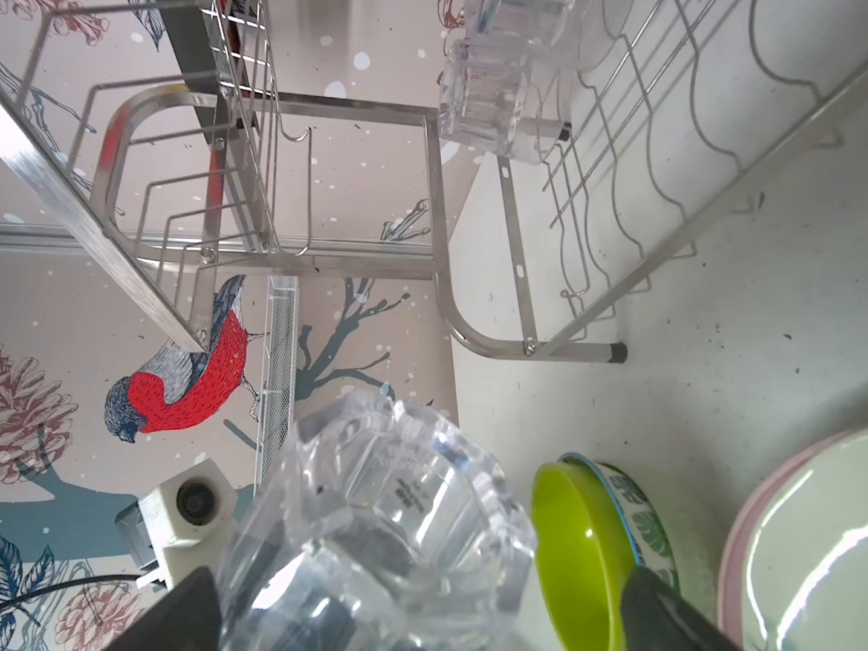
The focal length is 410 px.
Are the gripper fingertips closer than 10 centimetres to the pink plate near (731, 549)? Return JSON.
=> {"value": false}
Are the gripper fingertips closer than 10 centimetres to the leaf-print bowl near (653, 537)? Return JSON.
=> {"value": false}
